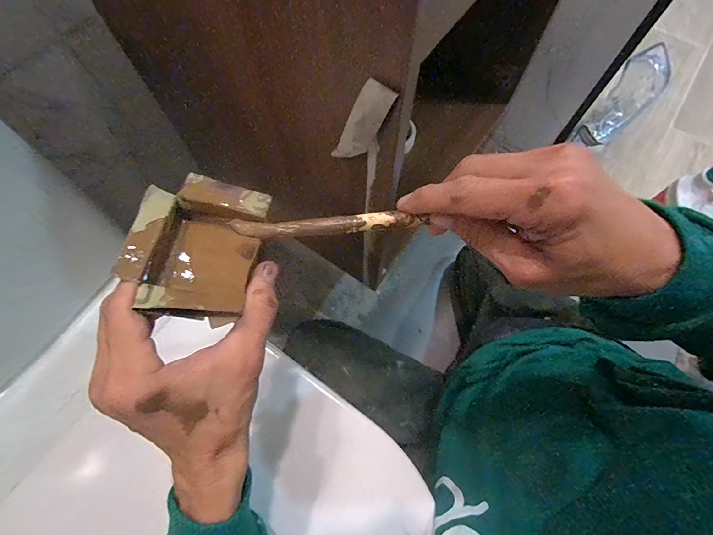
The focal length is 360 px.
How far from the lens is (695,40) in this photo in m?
1.29

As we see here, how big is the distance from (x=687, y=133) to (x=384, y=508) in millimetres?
1380

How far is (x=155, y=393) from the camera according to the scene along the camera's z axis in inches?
7.19

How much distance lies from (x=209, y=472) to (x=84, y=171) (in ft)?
1.64

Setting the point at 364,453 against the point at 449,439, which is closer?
the point at 364,453

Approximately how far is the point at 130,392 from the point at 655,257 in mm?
275

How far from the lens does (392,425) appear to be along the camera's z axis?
53.3cm

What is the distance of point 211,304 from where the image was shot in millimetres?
199

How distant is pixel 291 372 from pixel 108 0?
520 millimetres

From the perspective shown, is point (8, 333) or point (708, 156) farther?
point (708, 156)

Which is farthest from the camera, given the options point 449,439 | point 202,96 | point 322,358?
point 322,358

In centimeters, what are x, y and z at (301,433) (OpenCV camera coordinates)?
(-5.8, 17.5, 37.6)

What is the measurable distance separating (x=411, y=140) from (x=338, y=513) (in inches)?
27.17

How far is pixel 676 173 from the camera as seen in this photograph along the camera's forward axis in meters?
1.05

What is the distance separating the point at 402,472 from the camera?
1.179 ft

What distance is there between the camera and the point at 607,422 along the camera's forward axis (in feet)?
1.05

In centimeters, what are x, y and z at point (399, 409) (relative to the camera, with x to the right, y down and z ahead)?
(6.6, 21.8, 54.7)

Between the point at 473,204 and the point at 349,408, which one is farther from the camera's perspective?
the point at 349,408

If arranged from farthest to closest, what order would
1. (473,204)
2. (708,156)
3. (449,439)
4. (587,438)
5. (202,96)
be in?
(708,156) → (202,96) → (449,439) → (587,438) → (473,204)

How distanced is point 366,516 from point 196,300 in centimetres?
28.3

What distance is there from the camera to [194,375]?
7.72 inches

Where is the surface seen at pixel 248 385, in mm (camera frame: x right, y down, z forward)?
(-64, 70, 211)

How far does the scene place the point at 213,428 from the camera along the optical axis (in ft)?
0.67
